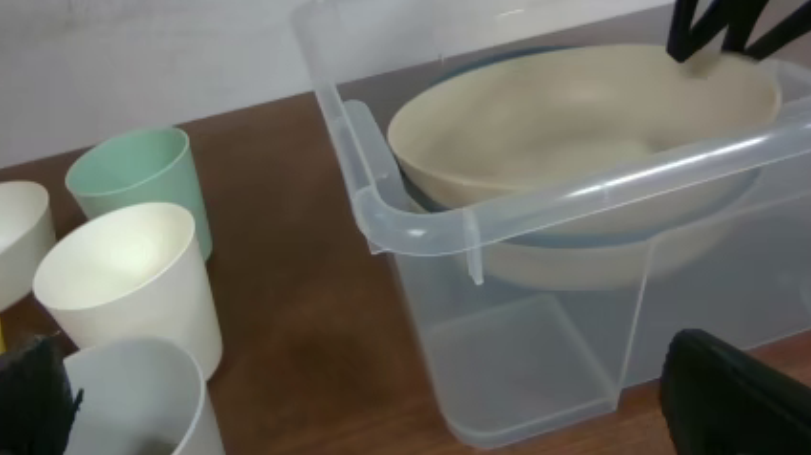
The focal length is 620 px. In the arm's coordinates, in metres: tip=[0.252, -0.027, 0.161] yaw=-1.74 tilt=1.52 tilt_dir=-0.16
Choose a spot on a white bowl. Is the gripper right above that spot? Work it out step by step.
White bowl: at (544, 117)
Going straight down, the gripper lands: below the image
Gap right in the image ≈ 0.096 m
Gap up in the image ≈ 0.313 m
Image right, in the arm's axes = (cos(yaw), sin(yaw)) = (cos(-1.74), sin(-1.74)) = (-0.168, -0.986)
Image up, in the arm's axes = (-sin(yaw), cos(yaw)) = (0.986, -0.168)
Move = gap right · image right + gap up · image up = 0.096 · (-0.168, -0.986) + 0.313 · (0.986, -0.168) = (0.292, -0.147) m
Target = tip + move = (0.252, -0.027) + (0.292, -0.147) = (0.544, -0.174) m
Distance to move = √(0.292² + (-0.147)²) = 0.327 m
Lined up (within 0.02 m)? 0.327 ≥ 0.02, so no
